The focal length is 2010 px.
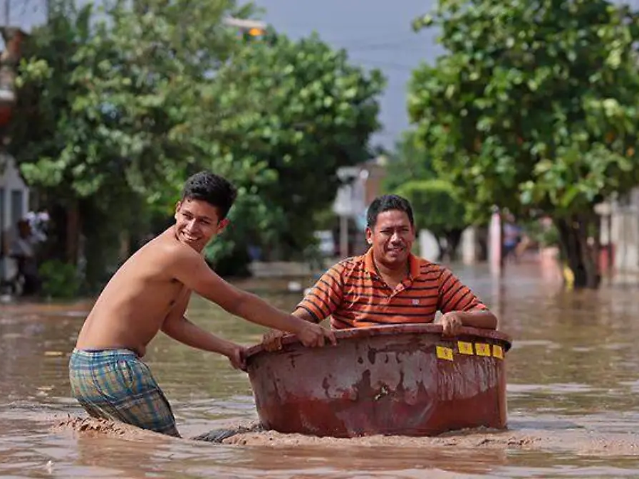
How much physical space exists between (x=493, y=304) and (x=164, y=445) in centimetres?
2309

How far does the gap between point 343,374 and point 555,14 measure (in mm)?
28946

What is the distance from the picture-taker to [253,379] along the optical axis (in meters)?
10.6

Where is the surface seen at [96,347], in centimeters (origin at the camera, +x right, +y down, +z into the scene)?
(-110, 54, 991)

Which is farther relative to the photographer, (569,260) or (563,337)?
(569,260)

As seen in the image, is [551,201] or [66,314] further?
[551,201]

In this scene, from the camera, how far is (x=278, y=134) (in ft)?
171

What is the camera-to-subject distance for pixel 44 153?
33.9 metres

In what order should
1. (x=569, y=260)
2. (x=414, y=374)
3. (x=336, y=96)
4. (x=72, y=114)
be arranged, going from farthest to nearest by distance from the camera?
(x=336, y=96)
(x=569, y=260)
(x=72, y=114)
(x=414, y=374)

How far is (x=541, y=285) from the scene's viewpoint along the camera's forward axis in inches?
1805

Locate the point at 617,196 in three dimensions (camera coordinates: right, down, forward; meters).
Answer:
(6.26, -0.91, 42.29)

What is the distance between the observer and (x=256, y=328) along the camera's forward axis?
23240mm

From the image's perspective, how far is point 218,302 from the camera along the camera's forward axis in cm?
1002

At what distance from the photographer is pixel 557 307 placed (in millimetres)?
30875

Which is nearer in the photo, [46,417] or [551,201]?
[46,417]

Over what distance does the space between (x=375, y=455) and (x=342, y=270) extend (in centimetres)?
138

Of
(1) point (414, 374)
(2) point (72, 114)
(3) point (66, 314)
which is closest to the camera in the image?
(1) point (414, 374)

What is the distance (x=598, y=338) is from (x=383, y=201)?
1137cm

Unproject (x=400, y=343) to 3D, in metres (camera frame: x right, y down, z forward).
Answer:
(0.41, 0.53, 10.21)

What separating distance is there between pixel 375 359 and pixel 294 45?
46201 millimetres

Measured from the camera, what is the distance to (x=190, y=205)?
9.93 metres

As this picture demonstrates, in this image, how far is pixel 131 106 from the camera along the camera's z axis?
33.9 m

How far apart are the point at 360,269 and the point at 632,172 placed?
28.0m
